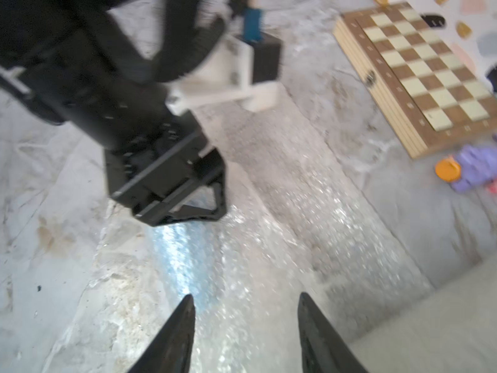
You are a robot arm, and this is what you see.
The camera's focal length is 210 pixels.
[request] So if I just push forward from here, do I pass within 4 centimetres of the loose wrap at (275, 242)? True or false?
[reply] False
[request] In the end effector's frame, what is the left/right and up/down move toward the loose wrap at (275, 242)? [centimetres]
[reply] Move the gripper 3.0 centimetres right and 6.6 centimetres down.
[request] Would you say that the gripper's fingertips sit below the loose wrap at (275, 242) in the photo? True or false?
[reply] True.
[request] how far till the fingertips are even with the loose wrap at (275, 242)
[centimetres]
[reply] That'd be 11.6 centimetres.
